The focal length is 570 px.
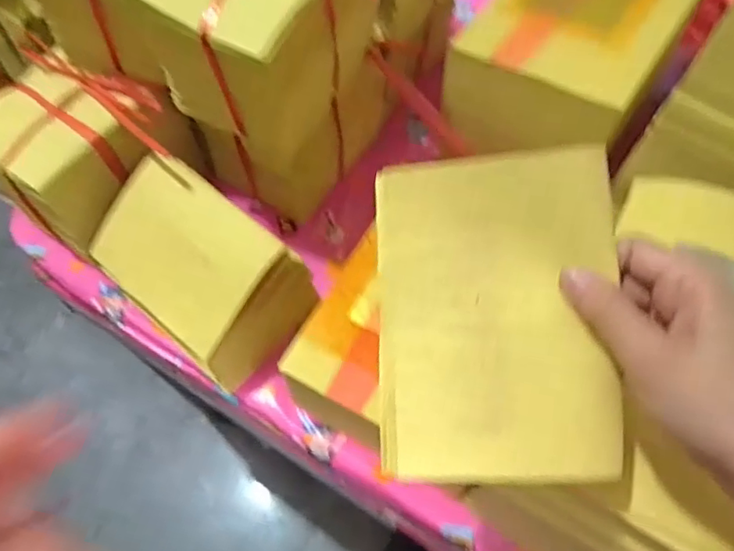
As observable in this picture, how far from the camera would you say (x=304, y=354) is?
1.445 ft

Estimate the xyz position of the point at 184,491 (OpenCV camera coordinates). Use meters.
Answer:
(-0.375, 0.442, 1.160)

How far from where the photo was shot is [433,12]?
632 mm

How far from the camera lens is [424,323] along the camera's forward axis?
30.3 centimetres

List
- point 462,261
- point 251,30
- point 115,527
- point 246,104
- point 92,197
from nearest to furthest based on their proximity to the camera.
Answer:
point 462,261 < point 251,30 < point 246,104 < point 92,197 < point 115,527

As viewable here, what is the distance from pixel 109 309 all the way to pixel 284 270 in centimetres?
20.9

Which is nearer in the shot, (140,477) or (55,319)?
(140,477)

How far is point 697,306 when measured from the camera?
260 millimetres

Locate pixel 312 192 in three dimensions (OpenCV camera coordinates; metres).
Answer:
(-0.056, -0.085, 0.580)

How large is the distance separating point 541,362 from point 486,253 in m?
0.061

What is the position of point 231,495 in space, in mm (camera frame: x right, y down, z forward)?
(-279, 453, 1168)

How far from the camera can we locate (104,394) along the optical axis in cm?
122.3

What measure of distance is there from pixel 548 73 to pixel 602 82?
4.3cm

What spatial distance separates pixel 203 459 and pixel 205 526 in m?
0.131

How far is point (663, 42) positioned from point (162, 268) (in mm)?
473

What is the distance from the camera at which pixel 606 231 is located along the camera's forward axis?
28.5cm

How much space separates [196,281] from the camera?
478 mm

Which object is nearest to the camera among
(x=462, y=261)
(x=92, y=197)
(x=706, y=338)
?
(x=706, y=338)

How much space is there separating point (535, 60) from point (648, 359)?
1.026 feet

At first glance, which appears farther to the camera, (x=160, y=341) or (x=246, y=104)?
(x=160, y=341)

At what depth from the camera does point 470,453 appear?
0.284 meters

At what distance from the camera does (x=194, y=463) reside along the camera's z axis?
1.185 meters

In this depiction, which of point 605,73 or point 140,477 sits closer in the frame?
point 605,73
